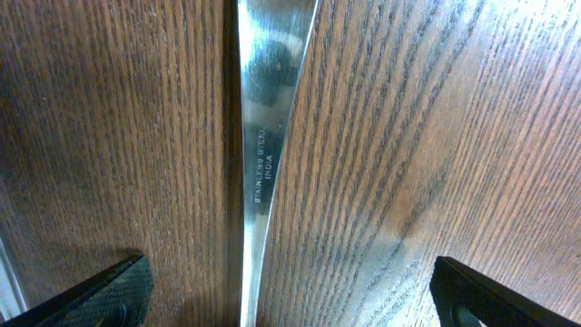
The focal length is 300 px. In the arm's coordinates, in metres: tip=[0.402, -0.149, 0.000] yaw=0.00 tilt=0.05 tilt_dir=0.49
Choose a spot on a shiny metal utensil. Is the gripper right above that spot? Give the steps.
Shiny metal utensil: pixel (275, 21)
Going straight down, the gripper lands at: (286, 253)
Error right in the image: about -0.003 m
Error up in the image: about 0.072 m
Image right, in the arm's axes = (cos(yaw), sin(yaw)) = (cos(0.00), sin(0.00)) = (1.000, 0.000)
Image up, in the arm's axes = (-sin(yaw), cos(yaw)) = (0.000, 1.000)
Move = error right * image right + error up * image up = -0.003 * (1.000, 0.000) + 0.072 * (0.000, 1.000) = (-0.003, 0.072) m
New position = tip + move = (0.402, -0.149) + (-0.003, 0.072) = (0.399, -0.077) m
Distance to move = sqrt((-0.003)^2 + 0.072^2) = 0.072 m
Lined up (within 0.02 m)? 0.072 >= 0.02, so no
